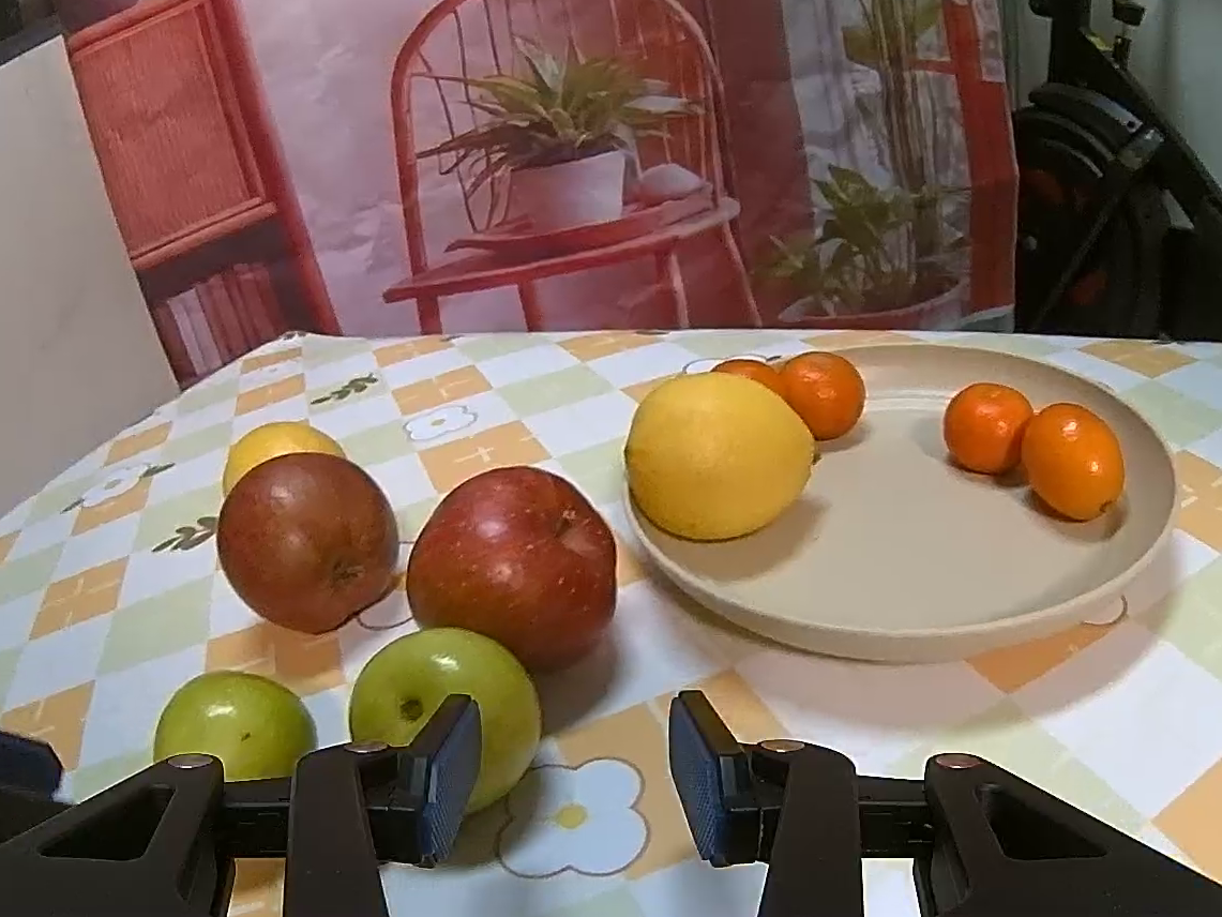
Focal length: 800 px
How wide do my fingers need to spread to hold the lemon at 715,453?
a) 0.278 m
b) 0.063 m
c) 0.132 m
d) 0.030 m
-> b)
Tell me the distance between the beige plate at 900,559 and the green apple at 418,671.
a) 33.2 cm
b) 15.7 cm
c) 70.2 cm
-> b)
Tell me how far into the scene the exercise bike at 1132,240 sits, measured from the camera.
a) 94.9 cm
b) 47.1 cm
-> a)
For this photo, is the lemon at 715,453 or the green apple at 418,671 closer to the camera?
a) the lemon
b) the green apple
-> b)
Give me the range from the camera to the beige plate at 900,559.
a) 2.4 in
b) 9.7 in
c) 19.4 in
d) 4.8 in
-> b)
